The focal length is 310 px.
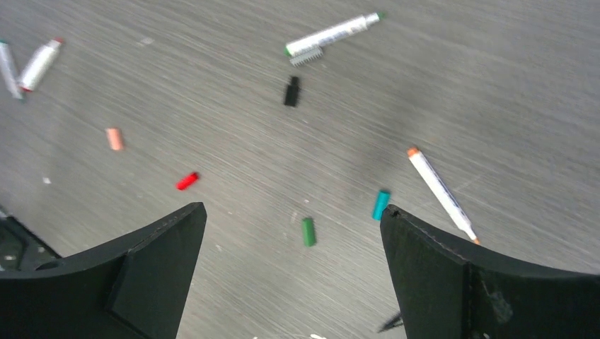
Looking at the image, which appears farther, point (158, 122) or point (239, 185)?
point (158, 122)

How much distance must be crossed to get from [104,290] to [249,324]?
35.9 centimetres

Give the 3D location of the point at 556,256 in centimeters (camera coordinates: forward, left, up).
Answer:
(27.9, -24.0, -7.7)

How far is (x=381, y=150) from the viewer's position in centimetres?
32.3

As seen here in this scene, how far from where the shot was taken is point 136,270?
3.47 inches

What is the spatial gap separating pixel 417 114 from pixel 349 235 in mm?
148

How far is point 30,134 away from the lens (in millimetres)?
502

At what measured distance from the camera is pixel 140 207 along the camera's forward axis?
436mm

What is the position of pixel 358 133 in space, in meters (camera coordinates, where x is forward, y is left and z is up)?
(0.329, -0.067, 0.043)

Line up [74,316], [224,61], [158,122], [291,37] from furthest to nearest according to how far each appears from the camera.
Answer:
1. [158,122]
2. [224,61]
3. [291,37]
4. [74,316]

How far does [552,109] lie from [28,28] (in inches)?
28.10

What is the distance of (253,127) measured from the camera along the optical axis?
369 millimetres

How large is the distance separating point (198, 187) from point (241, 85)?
0.471 ft

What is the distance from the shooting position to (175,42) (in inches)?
15.62

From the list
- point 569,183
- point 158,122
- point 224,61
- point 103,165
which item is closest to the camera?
point 569,183

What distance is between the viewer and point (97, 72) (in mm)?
444

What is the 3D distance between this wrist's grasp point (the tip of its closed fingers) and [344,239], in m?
0.209

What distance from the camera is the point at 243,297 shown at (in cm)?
39.1

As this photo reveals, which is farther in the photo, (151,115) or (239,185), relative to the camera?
(151,115)

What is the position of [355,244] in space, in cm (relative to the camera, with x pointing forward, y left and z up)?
(33.9, -6.6, -7.9)

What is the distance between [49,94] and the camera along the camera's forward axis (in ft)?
1.576

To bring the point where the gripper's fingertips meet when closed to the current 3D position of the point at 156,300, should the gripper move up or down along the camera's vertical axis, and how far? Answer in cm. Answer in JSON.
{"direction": "down", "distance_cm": 2.4}

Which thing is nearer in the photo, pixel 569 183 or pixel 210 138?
pixel 569 183

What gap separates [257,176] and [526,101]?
28.4cm

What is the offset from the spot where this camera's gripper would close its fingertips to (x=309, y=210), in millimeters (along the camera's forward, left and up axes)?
(204, -18, -24)

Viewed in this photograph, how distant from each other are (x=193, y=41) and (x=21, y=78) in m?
0.339

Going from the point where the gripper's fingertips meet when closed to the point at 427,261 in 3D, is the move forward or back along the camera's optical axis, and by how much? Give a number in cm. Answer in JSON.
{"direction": "back", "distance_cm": 5.3}
